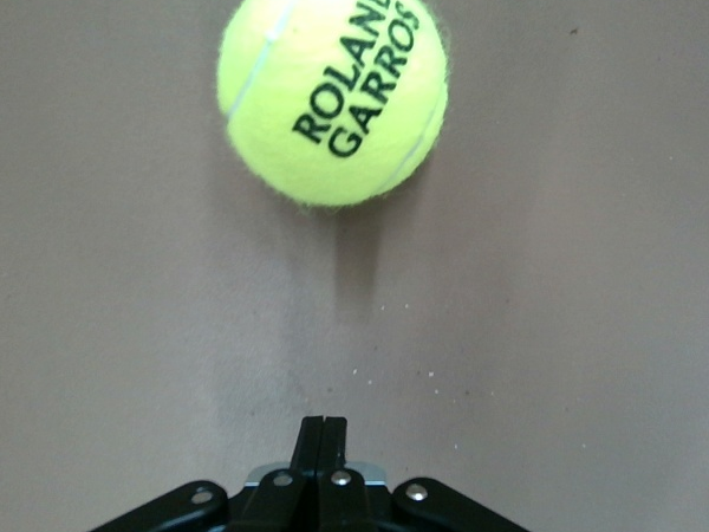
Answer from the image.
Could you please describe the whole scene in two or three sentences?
A bright yellow-green tennis ball with black "Roland Garros" lettering sits on a plain greyish surface, partly cut off by the top of the view. A black gripper with visible screws and its jaws together reaches in from the bottom. A few small light specks are scattered on the surface.
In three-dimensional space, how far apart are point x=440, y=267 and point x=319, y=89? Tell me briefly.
Estimated: 107 mm.
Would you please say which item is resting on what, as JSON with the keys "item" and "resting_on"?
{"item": "tennis ball", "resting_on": "grey surface"}
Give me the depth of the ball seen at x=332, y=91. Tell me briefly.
I'd estimate 111 mm.
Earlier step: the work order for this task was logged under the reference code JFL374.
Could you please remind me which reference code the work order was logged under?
JFL374
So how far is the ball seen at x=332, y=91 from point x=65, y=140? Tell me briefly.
About 119 mm, straight-line.
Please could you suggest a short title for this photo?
Gripper Facing a Tennis Ball
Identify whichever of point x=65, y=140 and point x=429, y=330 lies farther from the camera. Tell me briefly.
My answer is point x=429, y=330.
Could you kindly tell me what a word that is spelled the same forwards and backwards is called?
It is called a palindrome.
